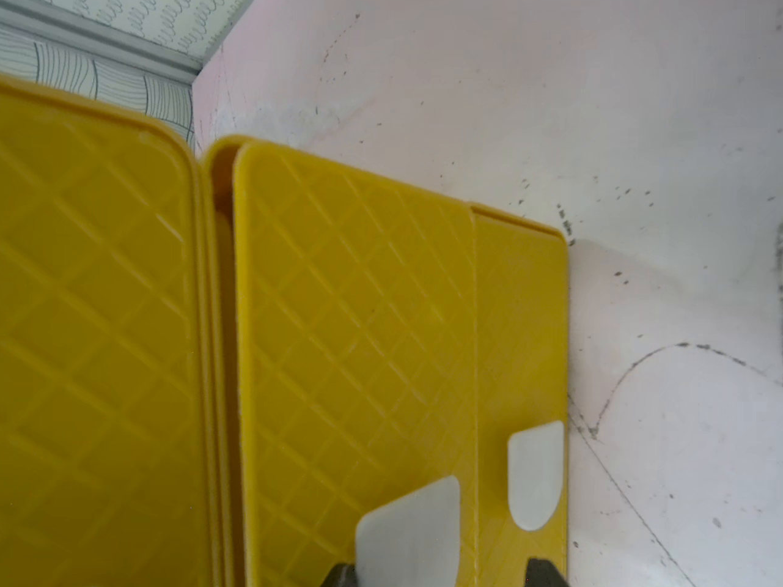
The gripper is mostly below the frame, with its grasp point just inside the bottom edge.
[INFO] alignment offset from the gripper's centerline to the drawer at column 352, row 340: Left: 2.2 cm / up: 4.5 cm
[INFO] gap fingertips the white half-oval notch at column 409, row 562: 1.5 cm
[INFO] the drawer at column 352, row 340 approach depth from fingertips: 2.8 cm
